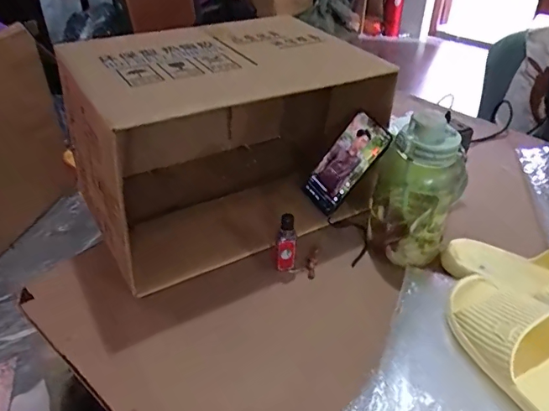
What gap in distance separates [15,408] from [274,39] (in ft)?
3.37

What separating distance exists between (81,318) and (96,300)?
0.092 feet

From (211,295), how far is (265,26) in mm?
420

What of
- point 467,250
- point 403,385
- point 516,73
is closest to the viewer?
point 403,385

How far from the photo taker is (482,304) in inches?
21.83

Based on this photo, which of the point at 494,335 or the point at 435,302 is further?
the point at 435,302

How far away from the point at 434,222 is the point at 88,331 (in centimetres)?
47.0

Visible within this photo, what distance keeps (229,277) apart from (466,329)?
0.31 metres

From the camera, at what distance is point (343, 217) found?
73.7cm

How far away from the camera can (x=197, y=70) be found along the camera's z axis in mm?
589

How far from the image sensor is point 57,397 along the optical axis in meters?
0.84

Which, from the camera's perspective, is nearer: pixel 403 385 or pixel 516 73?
pixel 403 385

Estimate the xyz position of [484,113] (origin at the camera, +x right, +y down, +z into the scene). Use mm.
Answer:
(649, -284, 1449)

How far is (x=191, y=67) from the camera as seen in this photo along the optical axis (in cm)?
59.1

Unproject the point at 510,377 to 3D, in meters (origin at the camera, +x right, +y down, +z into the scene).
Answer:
(0.250, 0.182, 0.497)

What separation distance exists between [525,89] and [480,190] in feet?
2.46

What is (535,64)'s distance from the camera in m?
1.32

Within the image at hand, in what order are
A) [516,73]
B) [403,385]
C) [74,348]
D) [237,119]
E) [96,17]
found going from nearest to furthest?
[403,385] < [74,348] < [237,119] < [516,73] < [96,17]

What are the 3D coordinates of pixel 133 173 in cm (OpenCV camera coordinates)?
(-25.5, -5.8, 84.6)

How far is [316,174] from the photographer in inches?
29.52

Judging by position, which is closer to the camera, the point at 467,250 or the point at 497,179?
the point at 467,250

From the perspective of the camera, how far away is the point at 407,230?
680mm

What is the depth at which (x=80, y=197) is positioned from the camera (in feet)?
6.22
